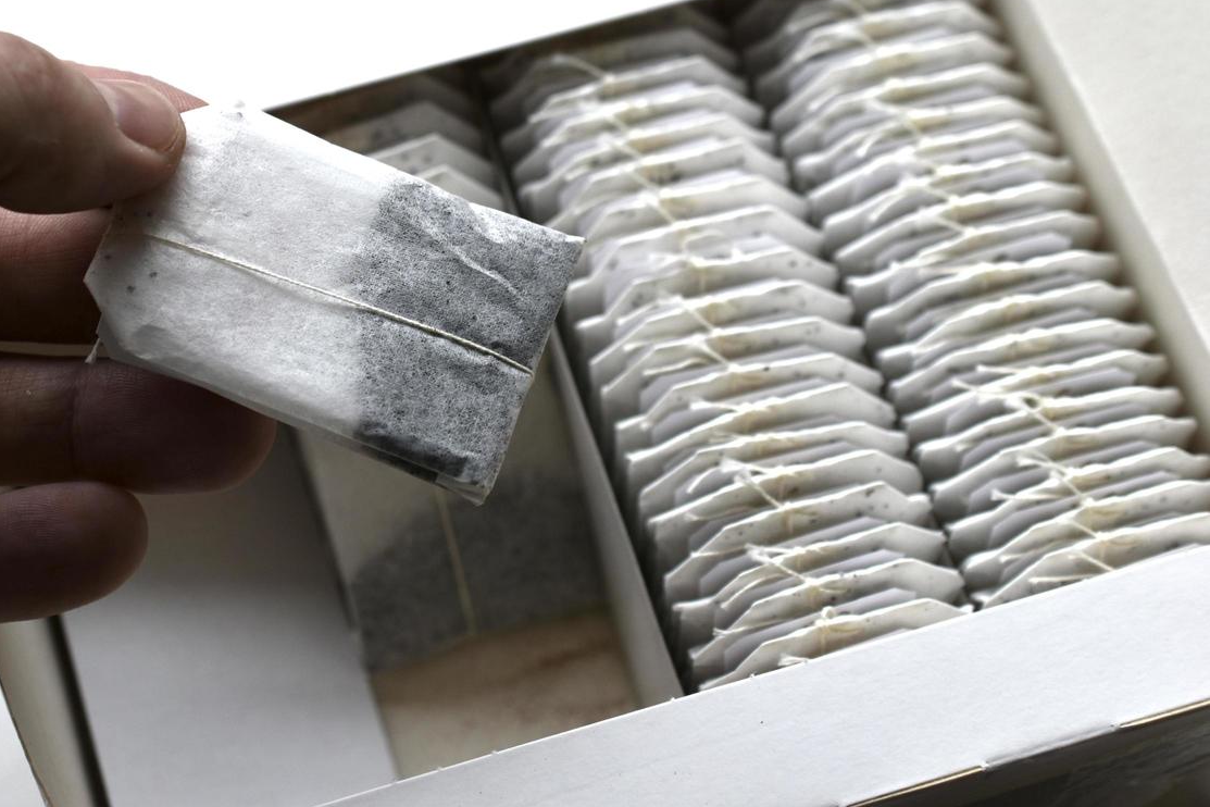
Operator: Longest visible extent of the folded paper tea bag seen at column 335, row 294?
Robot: Approximately 0.057 m.
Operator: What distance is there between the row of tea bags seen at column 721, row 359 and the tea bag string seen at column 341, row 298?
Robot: Approximately 0.090 m.
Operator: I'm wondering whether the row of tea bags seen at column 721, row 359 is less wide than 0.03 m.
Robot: Nope.
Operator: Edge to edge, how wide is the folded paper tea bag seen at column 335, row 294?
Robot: Approximately 0.035 m.
